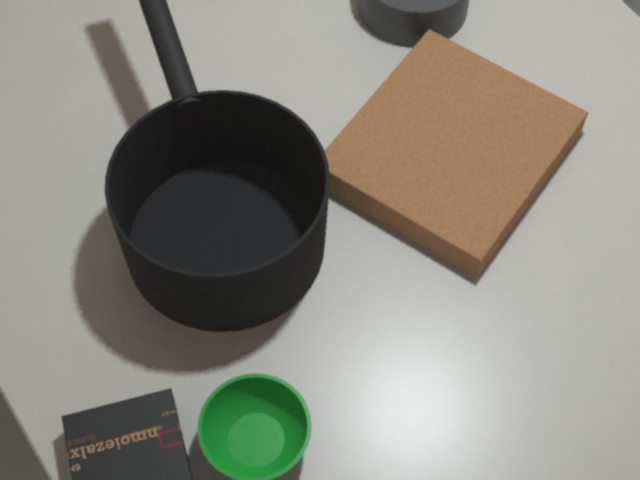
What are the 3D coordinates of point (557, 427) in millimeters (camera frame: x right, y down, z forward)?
(180, 142, 810)

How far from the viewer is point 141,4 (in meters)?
0.884

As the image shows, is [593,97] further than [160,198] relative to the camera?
Yes

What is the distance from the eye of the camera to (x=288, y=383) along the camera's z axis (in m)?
0.792

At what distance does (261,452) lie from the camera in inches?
31.23

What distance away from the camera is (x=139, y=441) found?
0.774 m

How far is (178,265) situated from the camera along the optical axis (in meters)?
0.874

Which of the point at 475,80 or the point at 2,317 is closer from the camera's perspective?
the point at 2,317

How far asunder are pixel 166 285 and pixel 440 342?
0.722ft

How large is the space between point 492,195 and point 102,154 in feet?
1.109

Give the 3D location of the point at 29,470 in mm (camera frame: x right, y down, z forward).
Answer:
(-441, 350, 1628)

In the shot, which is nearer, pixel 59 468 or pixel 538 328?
pixel 59 468

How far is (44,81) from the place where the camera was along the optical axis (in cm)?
97.6

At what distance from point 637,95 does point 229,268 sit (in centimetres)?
40.7

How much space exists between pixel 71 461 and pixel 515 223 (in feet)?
1.335

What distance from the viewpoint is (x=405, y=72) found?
94.9 centimetres

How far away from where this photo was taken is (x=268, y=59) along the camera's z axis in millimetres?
992
